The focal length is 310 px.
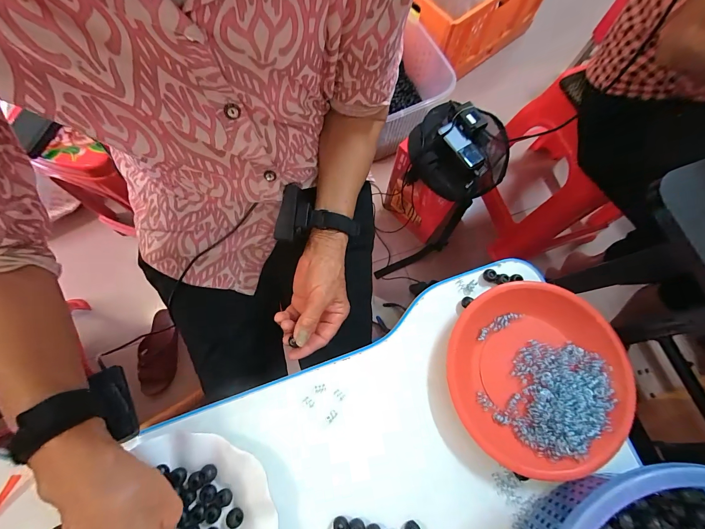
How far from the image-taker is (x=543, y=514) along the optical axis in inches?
11.49

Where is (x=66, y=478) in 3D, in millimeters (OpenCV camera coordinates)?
(-212, 159, 231)

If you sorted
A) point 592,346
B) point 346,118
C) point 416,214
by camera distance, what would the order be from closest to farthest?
point 592,346
point 346,118
point 416,214

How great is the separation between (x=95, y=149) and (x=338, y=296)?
2.178 feet

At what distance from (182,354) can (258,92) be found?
87.5 cm

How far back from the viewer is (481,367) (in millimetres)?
358

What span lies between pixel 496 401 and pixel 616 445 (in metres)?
0.121

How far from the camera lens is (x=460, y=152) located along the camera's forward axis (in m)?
0.739

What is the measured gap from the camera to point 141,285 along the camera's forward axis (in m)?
1.234

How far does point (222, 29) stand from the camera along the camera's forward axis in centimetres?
22.0

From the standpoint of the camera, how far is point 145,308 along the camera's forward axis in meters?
1.221

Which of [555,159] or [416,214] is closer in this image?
[416,214]

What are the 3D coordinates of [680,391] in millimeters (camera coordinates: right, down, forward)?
(1023, 396, 971)

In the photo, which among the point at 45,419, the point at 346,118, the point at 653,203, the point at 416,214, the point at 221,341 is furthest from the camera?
the point at 416,214

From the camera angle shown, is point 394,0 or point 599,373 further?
point 599,373

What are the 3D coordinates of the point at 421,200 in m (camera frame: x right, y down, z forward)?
(0.194, -0.178, 0.872)

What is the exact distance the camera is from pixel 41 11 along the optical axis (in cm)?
18.2

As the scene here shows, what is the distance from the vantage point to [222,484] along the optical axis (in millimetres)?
311

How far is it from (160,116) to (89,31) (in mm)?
62

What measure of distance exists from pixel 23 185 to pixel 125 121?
0.381ft

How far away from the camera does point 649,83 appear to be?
52.0cm

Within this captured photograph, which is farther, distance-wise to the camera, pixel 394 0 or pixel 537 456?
pixel 537 456

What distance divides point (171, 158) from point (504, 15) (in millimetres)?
1400
